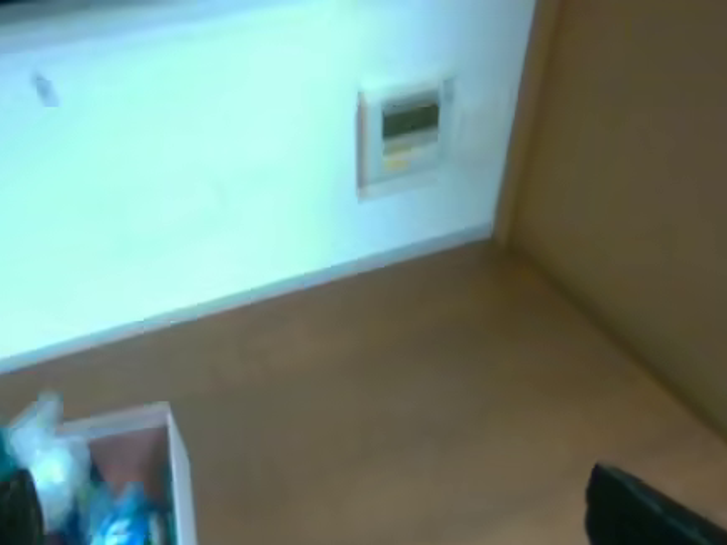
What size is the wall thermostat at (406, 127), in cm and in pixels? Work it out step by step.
Actual size ≈ 13.0 cm
Edge pixels: (406, 84), (406, 181)
Size in pixels = 181 - 84 = 97 px
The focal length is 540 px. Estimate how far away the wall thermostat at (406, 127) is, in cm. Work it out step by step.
Depth = focal length * actual size / size in pixels = 540 * 13.0 / 97 = 72.4 cm
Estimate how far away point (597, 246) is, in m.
0.68
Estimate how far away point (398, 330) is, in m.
0.71
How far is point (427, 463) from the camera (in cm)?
56.2
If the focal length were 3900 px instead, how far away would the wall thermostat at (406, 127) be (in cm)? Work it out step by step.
Depth = focal length * actual size / size in pixels = 3900 * 13.0 / 97 = 522.7 cm
